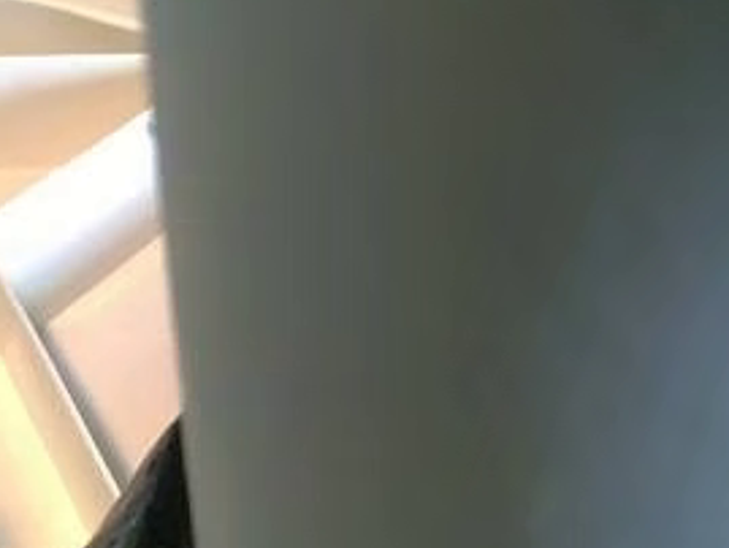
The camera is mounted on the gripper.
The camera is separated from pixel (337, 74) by 5.2 cm.
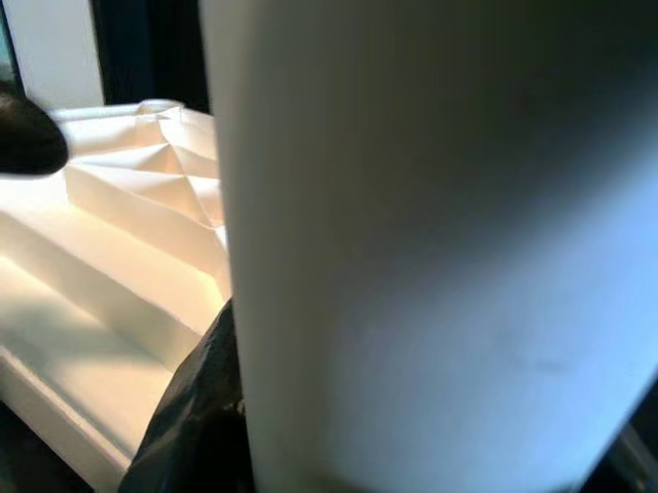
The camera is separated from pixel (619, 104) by 4.6 cm.
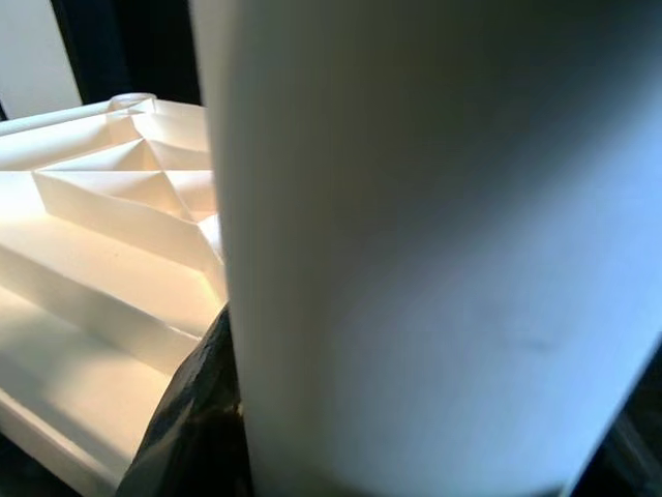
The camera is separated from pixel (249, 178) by 5.4 cm.
